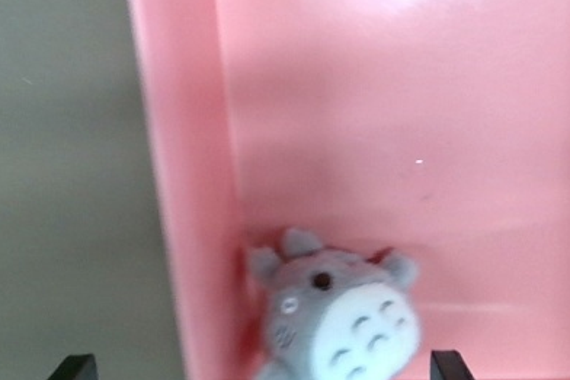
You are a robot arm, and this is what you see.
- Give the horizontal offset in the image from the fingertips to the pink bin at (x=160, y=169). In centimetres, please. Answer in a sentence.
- The side-to-side move that centers the gripper on the pink bin at (x=160, y=169) is 4.9 centimetres left.
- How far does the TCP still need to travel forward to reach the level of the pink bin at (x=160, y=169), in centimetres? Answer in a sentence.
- The approach-axis offset between the TCP and the pink bin at (x=160, y=169) is 8.5 centimetres.
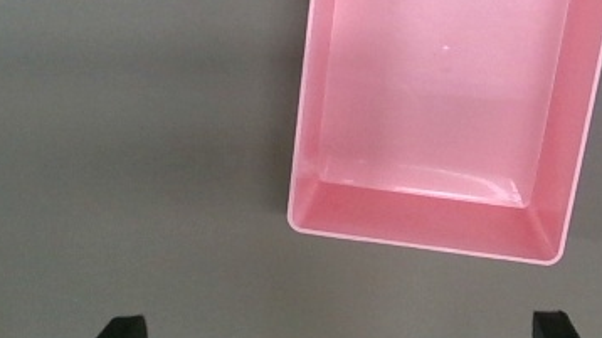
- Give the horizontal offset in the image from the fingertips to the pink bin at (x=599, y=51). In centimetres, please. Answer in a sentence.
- The side-to-side move that centers the gripper on the pink bin at (x=599, y=51) is 18.8 centimetres right.
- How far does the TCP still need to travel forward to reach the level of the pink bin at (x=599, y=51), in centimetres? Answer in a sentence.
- The approach-axis offset between the TCP and the pink bin at (x=599, y=51) is 36.7 centimetres.
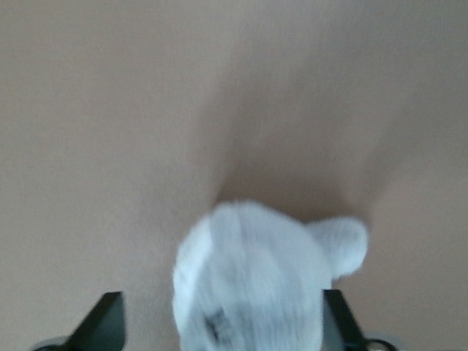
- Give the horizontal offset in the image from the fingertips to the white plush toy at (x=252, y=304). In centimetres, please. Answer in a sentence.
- The side-to-side move that centers the gripper on the white plush toy at (x=252, y=304) is 1.2 centimetres right.
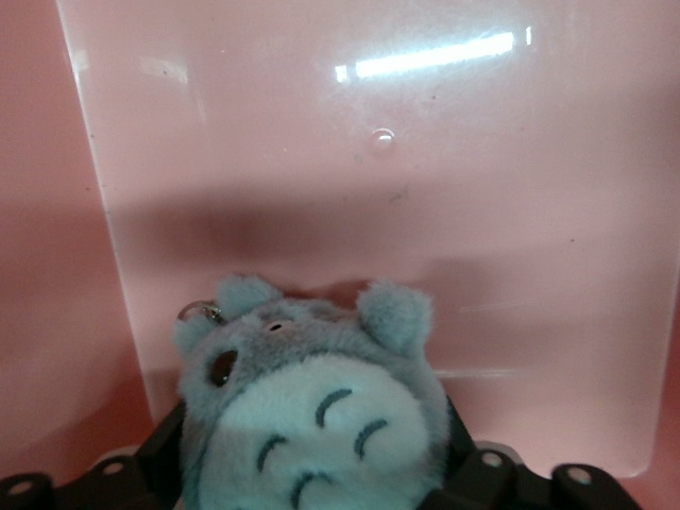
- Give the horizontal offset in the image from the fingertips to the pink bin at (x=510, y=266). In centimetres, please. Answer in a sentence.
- The side-to-side move that centers the gripper on the pink bin at (x=510, y=266) is 7.5 centimetres right.
